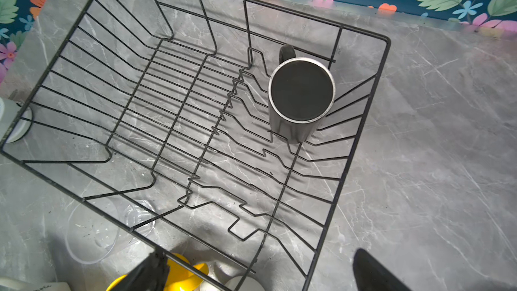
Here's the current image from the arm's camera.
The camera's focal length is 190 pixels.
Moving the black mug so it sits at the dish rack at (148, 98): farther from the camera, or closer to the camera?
farther
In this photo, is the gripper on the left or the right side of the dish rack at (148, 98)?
right
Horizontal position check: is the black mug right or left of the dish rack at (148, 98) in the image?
right
